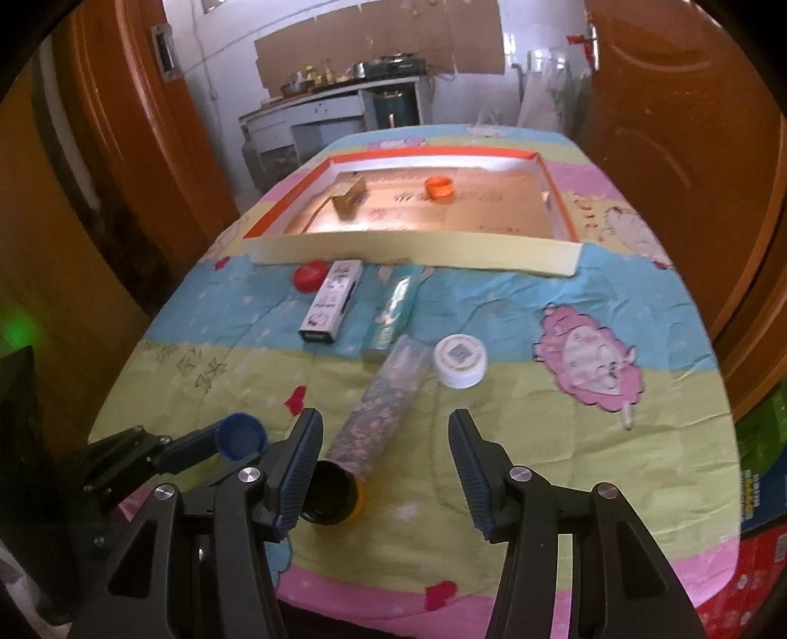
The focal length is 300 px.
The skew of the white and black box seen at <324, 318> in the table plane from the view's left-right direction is 78 deg.
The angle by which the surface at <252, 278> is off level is 0 deg.
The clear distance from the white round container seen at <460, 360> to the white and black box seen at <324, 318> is 3 inches.
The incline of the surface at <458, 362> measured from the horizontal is 1 deg.
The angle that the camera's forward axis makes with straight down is 43 deg.
